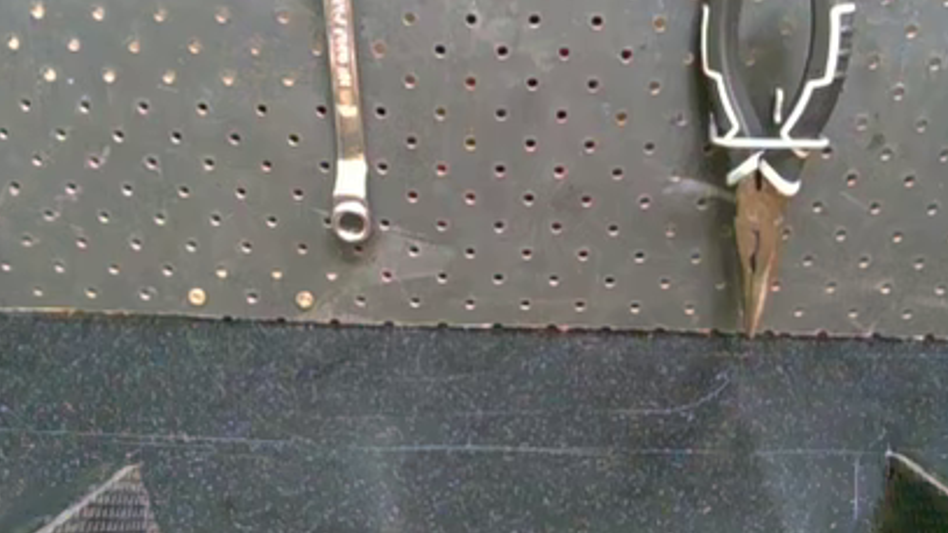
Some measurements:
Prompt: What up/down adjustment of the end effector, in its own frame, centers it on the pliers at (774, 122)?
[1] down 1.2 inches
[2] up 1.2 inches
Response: 1

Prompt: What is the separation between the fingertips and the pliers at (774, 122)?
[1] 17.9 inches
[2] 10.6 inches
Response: 2

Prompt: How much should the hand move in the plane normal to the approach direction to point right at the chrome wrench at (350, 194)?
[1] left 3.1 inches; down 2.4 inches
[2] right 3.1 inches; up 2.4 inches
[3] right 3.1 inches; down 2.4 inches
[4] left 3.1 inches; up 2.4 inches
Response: 1

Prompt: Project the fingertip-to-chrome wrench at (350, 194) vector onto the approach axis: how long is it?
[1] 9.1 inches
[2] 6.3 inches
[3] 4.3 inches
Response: 1

